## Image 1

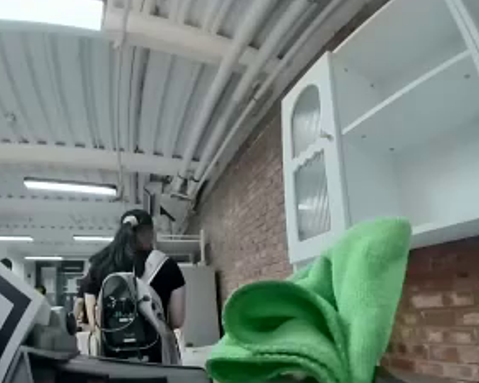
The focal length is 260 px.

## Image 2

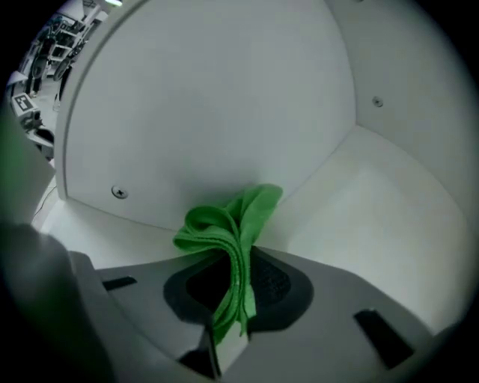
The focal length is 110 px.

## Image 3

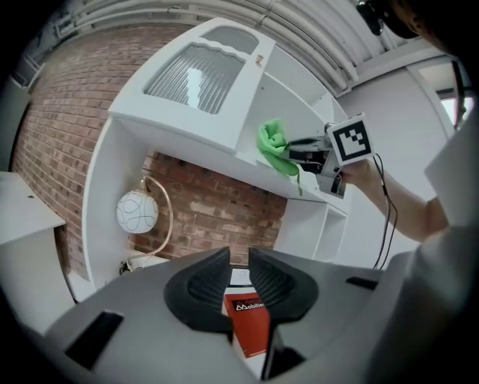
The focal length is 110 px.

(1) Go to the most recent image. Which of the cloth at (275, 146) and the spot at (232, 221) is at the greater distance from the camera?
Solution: The spot at (232, 221)
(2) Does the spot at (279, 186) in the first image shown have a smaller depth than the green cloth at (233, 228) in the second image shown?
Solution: No
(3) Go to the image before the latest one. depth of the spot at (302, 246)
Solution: 0.13 m
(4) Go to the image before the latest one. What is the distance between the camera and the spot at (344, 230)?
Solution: 0.11 m
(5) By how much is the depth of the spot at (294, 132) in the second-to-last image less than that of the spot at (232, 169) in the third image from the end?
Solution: 2.76 m
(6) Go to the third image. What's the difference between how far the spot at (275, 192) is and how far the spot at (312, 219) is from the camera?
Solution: 0.13 m
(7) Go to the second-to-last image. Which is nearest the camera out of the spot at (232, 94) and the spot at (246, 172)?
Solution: The spot at (232, 94)
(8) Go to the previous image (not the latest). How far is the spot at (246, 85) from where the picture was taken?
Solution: 0.06 m
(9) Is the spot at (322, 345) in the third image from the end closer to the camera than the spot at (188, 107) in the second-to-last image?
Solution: No
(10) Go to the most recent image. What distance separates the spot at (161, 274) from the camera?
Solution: 0.05 m
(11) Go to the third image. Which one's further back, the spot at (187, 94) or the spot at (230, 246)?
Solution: The spot at (230, 246)
